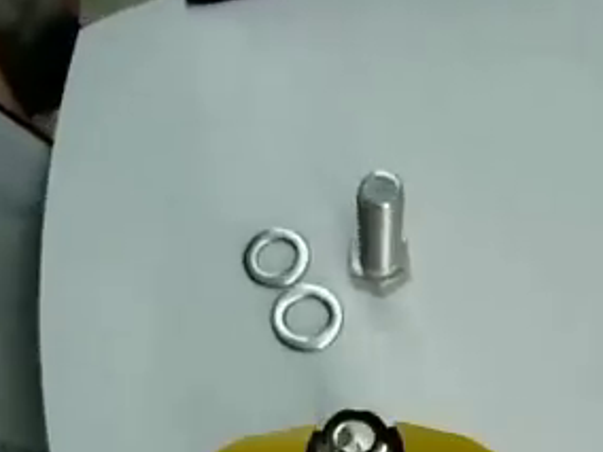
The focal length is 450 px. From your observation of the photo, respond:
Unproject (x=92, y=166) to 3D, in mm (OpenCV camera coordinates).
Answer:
(-158, -45, 311)

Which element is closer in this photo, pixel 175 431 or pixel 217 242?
pixel 175 431

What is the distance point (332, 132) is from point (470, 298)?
14.3cm

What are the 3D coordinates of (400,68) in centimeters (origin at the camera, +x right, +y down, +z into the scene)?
(7.5, -12.2, 32.8)

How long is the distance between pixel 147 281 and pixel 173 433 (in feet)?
0.29

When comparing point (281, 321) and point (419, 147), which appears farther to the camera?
point (419, 147)

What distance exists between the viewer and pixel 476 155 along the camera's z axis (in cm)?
26.9

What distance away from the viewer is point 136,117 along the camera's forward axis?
33.6 cm

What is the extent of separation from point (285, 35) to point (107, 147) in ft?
0.60

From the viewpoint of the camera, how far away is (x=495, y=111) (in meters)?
0.29

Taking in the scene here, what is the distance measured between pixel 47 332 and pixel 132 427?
0.09 meters

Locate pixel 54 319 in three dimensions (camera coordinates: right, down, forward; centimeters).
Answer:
(-15.1, 5.6, 24.0)

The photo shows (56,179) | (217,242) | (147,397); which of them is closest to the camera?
(147,397)

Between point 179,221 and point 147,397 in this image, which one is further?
point 179,221

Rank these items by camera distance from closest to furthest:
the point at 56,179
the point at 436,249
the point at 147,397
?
the point at 147,397 < the point at 436,249 < the point at 56,179

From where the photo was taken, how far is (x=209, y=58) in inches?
14.56

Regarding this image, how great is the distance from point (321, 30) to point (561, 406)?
13.55 inches

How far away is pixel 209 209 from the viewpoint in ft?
0.89

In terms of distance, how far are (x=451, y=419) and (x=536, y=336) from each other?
6.1 centimetres

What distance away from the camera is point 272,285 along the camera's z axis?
0.23 metres

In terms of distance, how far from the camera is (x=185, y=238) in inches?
10.26

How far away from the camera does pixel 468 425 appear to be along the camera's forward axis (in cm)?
18.0

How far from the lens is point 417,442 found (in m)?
0.09
